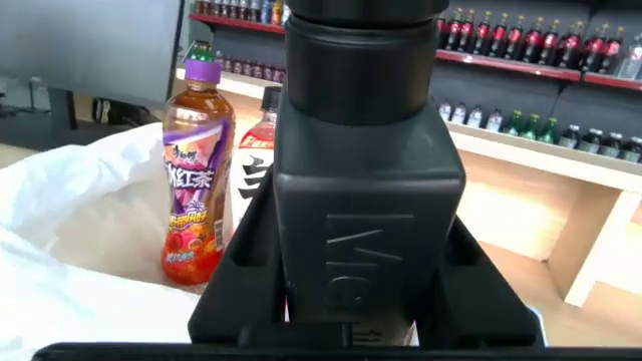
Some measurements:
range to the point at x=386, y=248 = 67mm
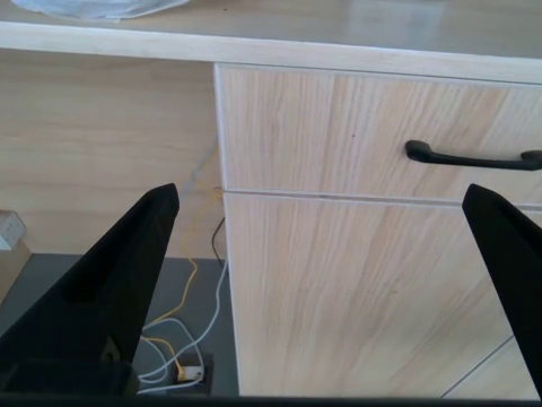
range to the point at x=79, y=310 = 77mm
